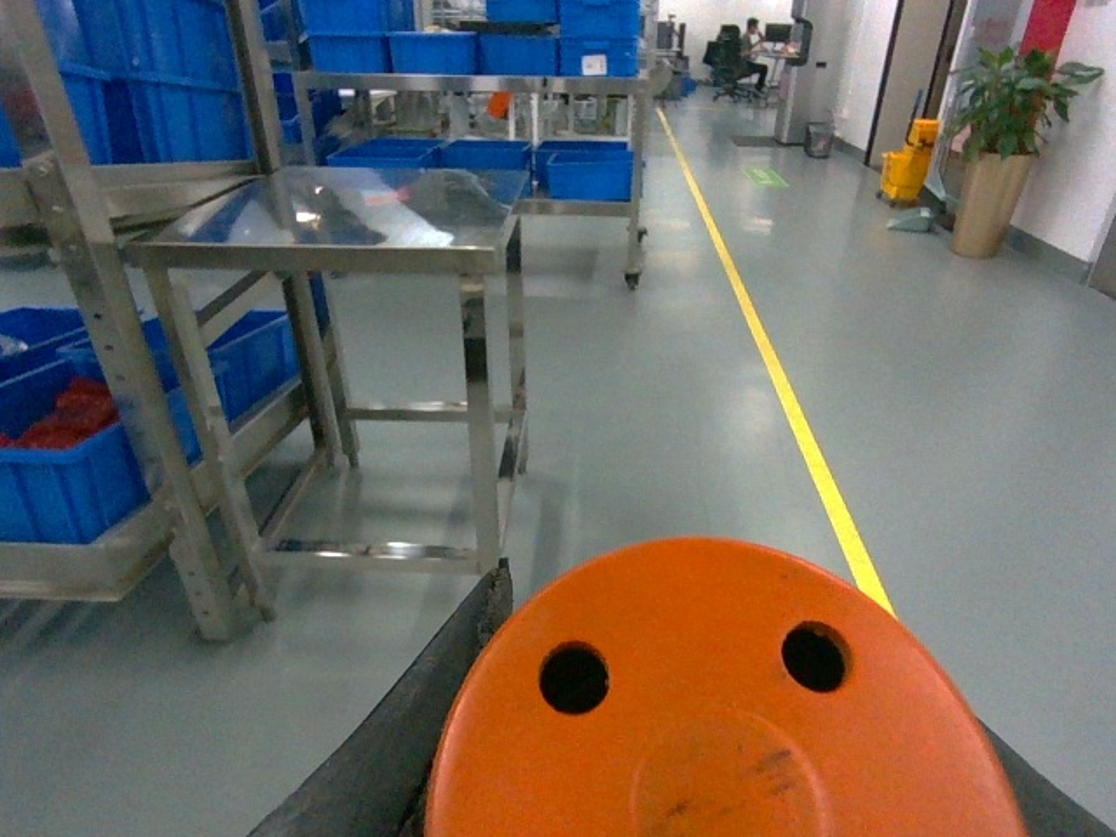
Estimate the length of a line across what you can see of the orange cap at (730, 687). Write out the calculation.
Actual size: about 5.3 cm
Edge pixels: (462, 687), (956, 687)
Size in the image = 956 - 462 = 494 px
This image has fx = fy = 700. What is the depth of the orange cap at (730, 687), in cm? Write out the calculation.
Distance = focal length * actual size / size in the image = 700 * 5.3 / 494 = 7.5 cm
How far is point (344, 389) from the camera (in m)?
1.827
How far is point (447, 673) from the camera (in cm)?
7.8
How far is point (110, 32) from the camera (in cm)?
116.5
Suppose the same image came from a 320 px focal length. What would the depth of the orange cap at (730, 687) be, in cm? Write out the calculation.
Distance = focal length * actual size / size in the image = 320 * 5.3 / 494 = 3.4 cm
